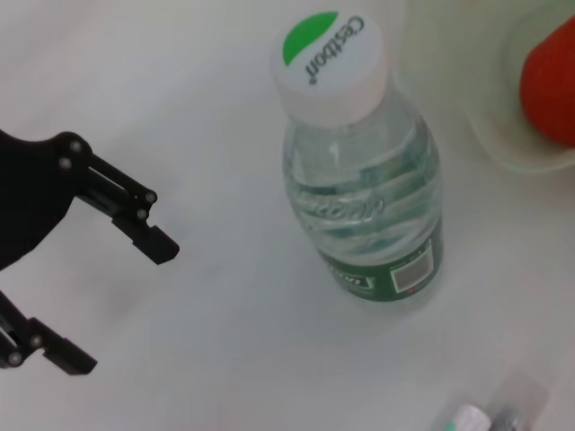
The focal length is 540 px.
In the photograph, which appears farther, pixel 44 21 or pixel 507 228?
pixel 44 21

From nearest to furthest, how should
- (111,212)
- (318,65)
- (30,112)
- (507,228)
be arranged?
(318,65) < (111,212) < (507,228) < (30,112)

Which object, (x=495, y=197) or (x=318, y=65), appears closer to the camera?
(x=318, y=65)

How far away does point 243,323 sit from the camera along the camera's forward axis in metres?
0.309

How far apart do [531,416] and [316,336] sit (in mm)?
109

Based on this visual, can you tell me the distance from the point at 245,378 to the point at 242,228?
90 mm

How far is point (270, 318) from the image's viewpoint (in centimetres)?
30.6

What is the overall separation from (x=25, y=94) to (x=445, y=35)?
0.319 metres

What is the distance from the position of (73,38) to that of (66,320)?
0.238 metres

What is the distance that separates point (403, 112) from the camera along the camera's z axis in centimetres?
17.9

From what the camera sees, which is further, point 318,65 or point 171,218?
point 171,218

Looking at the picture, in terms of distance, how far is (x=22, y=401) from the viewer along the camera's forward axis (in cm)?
32.3

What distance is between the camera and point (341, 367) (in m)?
0.285

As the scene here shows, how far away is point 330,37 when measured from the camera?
0.485 ft

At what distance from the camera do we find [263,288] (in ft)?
1.032

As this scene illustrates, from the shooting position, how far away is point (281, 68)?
150 mm

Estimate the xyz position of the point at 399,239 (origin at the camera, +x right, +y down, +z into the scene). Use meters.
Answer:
(0.040, 0.009, 0.206)

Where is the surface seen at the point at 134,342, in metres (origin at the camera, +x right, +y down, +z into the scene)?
(-0.093, 0.074, 0.321)

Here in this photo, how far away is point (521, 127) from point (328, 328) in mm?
158

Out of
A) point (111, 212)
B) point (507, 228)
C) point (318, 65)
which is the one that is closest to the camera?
point (318, 65)

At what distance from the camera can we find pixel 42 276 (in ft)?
1.172

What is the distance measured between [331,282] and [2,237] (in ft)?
0.547

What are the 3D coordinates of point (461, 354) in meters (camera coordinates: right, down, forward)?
(0.084, 0.069, 0.273)
